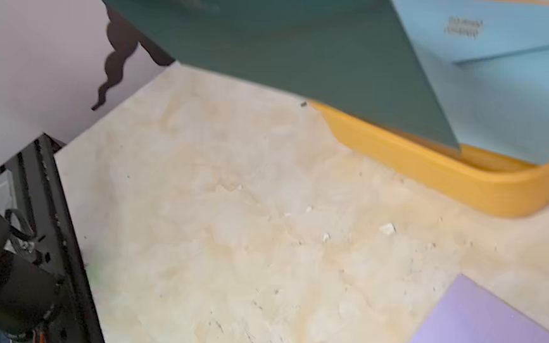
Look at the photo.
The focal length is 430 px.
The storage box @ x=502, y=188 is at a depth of 0.27 m.
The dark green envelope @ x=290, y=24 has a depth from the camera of 0.18 m.
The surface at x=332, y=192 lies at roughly 0.40 m from the camera.
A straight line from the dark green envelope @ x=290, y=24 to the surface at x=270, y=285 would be 0.24 m long.
